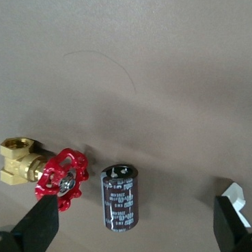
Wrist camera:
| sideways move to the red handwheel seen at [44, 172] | 6.7 cm left. |
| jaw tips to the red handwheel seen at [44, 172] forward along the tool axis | 2.7 cm. |
